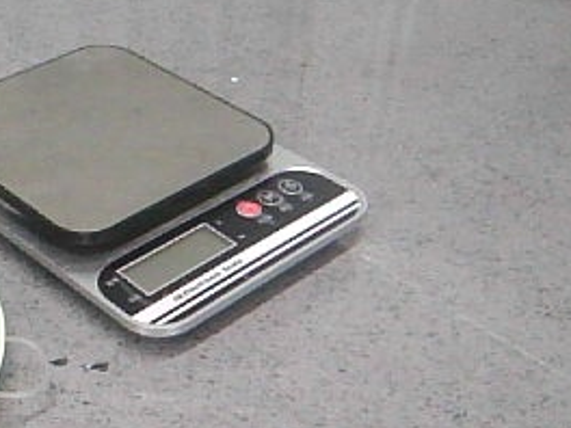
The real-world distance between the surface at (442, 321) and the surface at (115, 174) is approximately 16 cm.
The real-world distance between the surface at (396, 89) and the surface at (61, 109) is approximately 21 cm.
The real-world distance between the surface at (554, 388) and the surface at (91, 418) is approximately 19 cm.
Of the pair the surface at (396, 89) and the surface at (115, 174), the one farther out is the surface at (396, 89).
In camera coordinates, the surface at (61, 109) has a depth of 53 cm.
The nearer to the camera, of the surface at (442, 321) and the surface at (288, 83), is the surface at (442, 321).
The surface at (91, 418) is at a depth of 41 cm.
